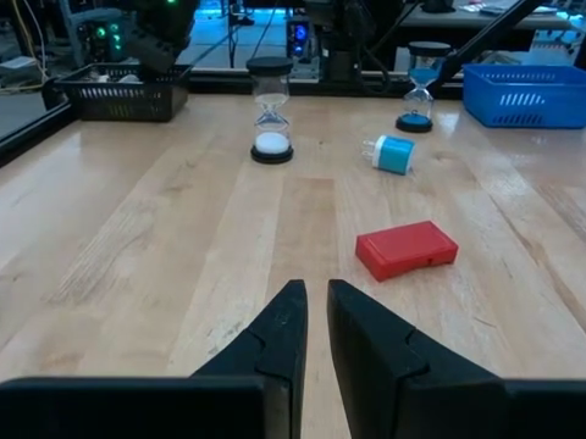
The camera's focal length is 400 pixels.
Question: If someone at the camera is told to take the rightmost of the two, which do they pick, the sand timer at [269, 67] or the red block at [402, 249]?
Answer: The red block

Question: A person faces the camera. To push the red block at [402, 249] toward the sand timer, which way should they slide it, their right or left?
Answer: Right

